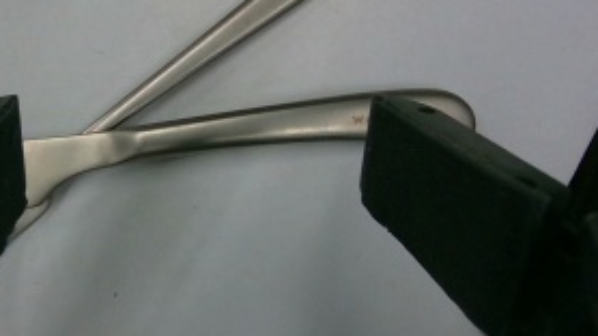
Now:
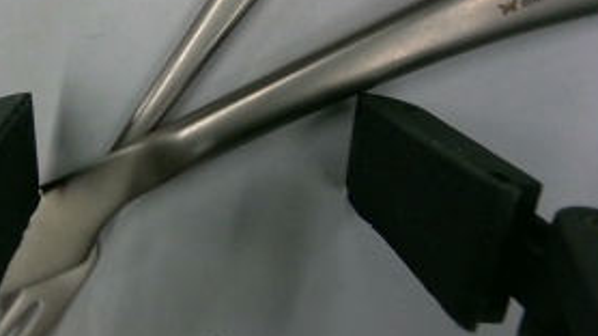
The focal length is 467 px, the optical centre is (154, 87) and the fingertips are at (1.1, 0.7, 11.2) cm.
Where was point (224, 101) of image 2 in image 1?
[173, 122]
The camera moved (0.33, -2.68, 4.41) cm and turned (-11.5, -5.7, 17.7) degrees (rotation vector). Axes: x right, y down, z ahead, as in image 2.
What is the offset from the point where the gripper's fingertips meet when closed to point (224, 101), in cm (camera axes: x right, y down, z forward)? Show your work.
Match in image 1: (173, 122)
Lens distortion: small
With the camera's turn undone = (173, 122) rotated by (11.5, 5.7, -17.7) degrees = (215, 14)
Parallax in y = 14 - 101 = -87 px
Pixels from centre = 14 - 87 = -73 px
Depth = (focal length × move down - pixels from centre × move ahead) / parallax = (467 × (-2.68) - (-73) × 4.41) / (-87) = (-1251.56 - (-321.93)) / (-87) = -929.63 / (-87) = 10.7 cm
Right of the camera = (x - centre x) × depth / focal length = (224 - 154) × 10.7 / 467 = 1.6 cm
Down from the camera = (y - centre y) × depth / focal length = (101 - 87) × 10.7 / 467 = 0.3 cm
From the fingertips = (right, down, depth) - fingertips = (1.6, 0.3, 10.7) - (1.1, 0.7, 11.2) = (0.5, -0.4, -0.5) cm
Between the fingers? yes
